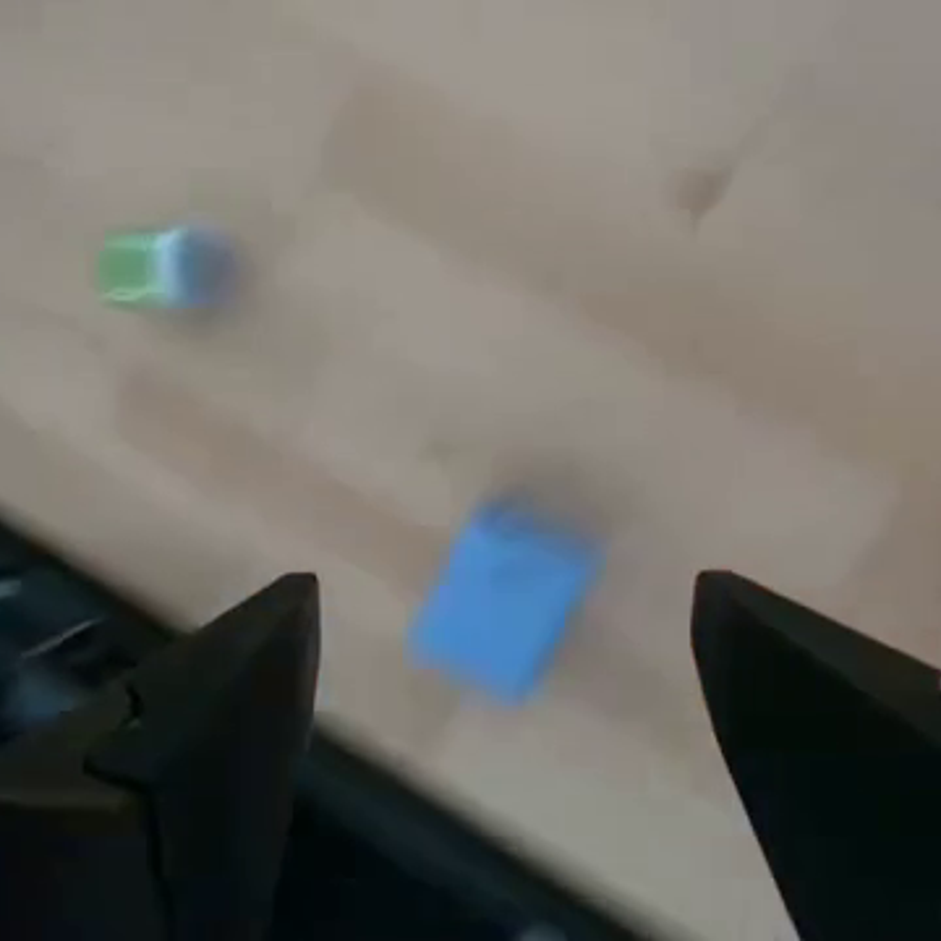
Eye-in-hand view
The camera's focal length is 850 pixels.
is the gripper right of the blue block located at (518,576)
no
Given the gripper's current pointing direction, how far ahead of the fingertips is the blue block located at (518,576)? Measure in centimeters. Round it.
15 centimeters ahead.
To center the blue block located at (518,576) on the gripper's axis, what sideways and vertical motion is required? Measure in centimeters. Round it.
Move the gripper 2 centimeters to the right and 8 centimeters down.
